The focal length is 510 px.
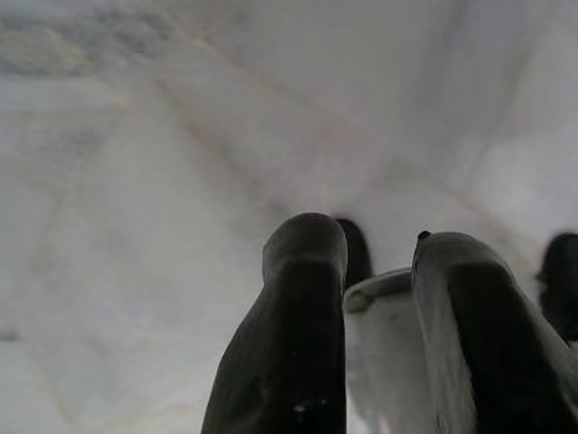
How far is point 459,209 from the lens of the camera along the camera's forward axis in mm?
624

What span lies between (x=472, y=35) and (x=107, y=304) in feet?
1.869

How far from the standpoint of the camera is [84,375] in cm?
65.4

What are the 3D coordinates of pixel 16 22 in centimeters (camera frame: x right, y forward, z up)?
(-33.3, 63.2, 23.9)

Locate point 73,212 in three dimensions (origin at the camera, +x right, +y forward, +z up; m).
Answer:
(-0.264, 0.644, 0.007)

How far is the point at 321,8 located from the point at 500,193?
32.7 centimetres

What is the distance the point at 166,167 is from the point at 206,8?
0.204 metres

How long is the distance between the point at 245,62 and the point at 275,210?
0.188 m

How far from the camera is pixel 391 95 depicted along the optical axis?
618mm

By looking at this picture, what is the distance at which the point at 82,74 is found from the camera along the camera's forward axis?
632mm

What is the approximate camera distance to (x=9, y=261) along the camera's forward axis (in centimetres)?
65.0

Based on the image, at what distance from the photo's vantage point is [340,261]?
90 mm

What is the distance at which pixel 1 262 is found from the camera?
0.651m

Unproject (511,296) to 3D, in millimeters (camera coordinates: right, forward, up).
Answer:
(32, 70, -11)

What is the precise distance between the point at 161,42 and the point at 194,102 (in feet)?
0.275

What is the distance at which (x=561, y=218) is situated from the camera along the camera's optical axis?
0.620 metres

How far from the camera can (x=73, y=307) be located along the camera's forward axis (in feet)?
2.134

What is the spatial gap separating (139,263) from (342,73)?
0.346 m
